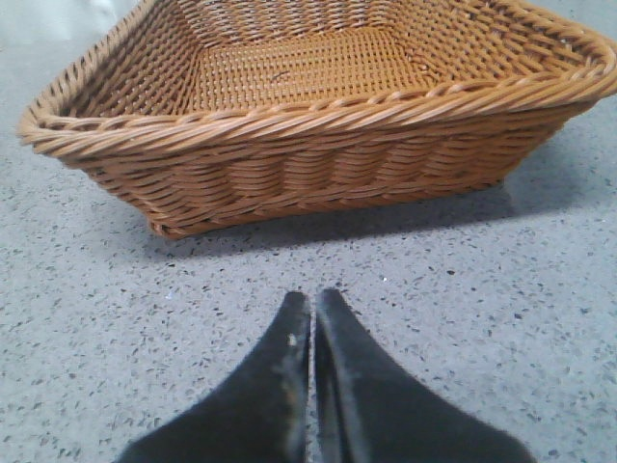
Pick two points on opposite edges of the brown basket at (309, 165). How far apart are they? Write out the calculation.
Physical size ≈ 20.9 cm
Edge pixels: (21, 119), (569, 119)
Size in the image = 569 - 21 = 548 px
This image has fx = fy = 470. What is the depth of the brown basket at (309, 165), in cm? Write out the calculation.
Depth = focal length × physical size / size in the image = 470 × 20.9 / 548 = 17.9 cm
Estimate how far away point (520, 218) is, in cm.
21.7
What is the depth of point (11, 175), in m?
0.299
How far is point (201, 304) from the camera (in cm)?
19.1
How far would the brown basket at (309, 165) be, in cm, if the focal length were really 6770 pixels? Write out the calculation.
Depth = focal length × physical size / size in the image = 6770 × 20.9 / 548 = 258.2 cm
